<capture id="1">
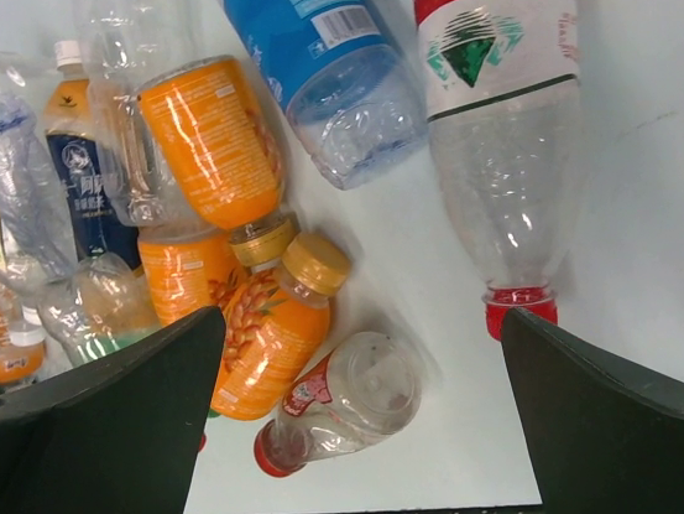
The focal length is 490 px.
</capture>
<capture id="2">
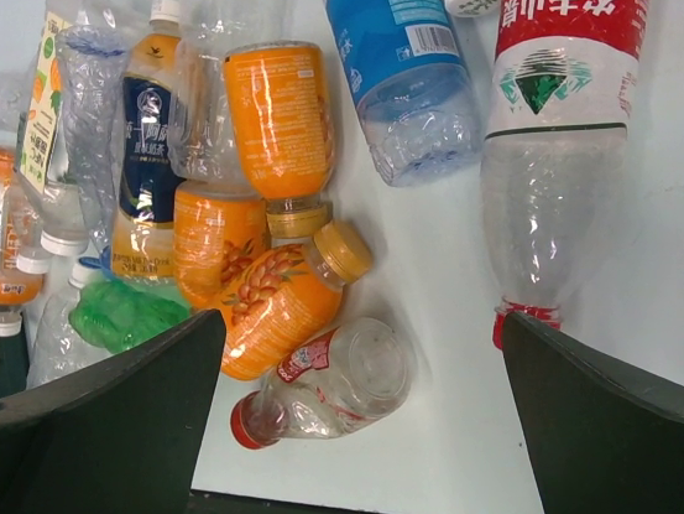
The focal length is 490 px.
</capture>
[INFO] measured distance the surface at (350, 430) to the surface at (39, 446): 254 millimetres
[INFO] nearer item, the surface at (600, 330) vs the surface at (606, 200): The surface at (606, 200)
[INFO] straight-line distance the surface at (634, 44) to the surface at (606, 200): 65 millimetres
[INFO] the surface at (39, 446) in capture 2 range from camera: 69 millimetres
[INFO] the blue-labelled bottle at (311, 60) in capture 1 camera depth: 214 millimetres
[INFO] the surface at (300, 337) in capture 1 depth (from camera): 282 millimetres
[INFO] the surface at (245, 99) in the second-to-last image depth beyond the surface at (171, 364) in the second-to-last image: 159 millimetres
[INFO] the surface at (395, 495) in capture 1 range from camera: 333 millimetres
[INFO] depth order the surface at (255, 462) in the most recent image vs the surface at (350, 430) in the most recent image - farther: The surface at (255, 462) in the most recent image
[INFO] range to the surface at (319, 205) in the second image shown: 322 millimetres
